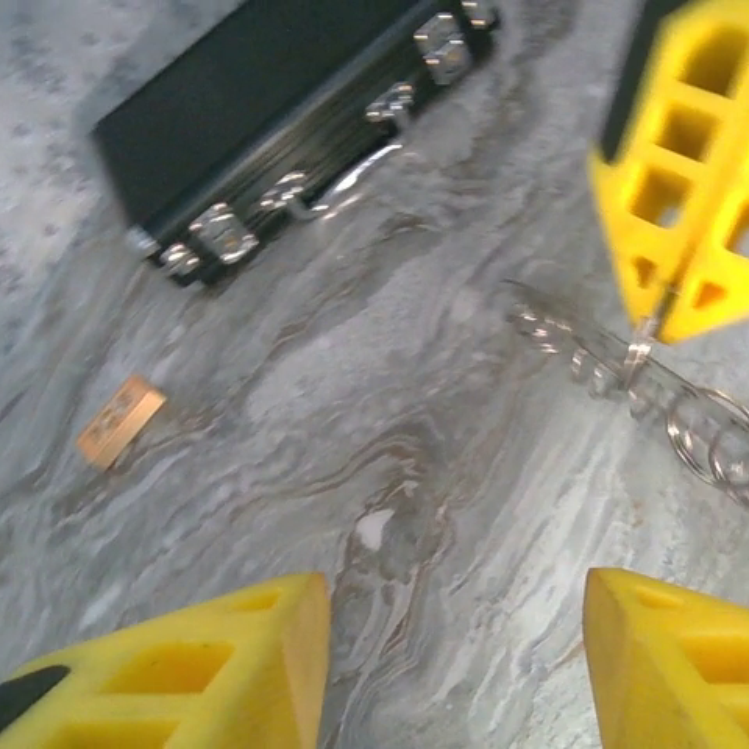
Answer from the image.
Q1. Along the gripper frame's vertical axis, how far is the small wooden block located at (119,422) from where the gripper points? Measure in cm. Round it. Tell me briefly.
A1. Move 13 cm down.

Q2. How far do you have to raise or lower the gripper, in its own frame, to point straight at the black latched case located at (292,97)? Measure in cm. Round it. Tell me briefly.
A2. Move 6 cm up.

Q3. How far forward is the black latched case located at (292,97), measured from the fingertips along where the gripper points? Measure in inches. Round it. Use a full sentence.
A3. The forward distance from the fingertips along the approach axis to the black latched case located at (292,97) is 15 in.

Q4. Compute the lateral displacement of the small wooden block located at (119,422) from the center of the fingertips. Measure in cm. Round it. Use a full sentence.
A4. Laterally, the small wooden block located at (119,422) lies away from the gripper tips by 22 cm left.

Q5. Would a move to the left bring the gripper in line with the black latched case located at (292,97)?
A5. yes

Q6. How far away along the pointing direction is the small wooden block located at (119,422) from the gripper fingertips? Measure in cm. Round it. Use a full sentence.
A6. The approach depth from the fingertips to the small wooden block located at (119,422) is about 28 cm.

